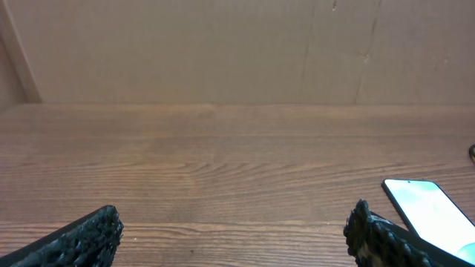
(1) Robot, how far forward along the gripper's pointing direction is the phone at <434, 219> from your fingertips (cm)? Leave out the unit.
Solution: 14.9
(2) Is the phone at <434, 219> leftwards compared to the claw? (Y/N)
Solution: N.
